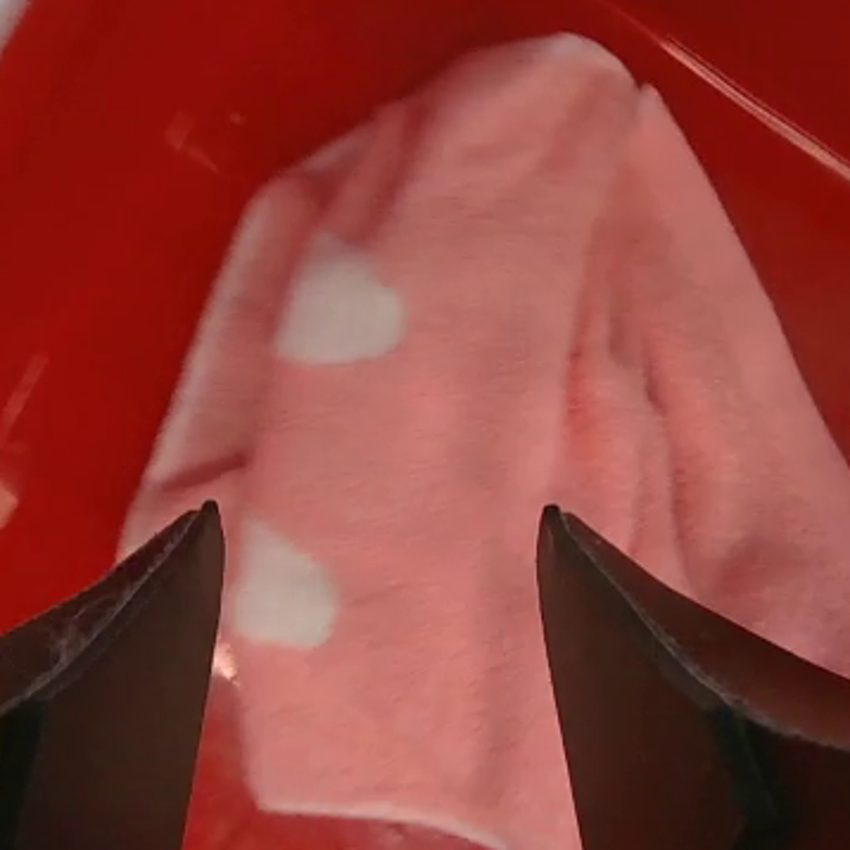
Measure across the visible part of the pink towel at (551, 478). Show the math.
Real size ≈ 17.2 cm
Endpoints: (232, 649), (789, 351)
Size in pixels = √((789 - 232)² + (649 - 351)²) = 632 px
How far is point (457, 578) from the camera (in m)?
0.236
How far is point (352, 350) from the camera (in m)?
0.223
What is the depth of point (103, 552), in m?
0.274
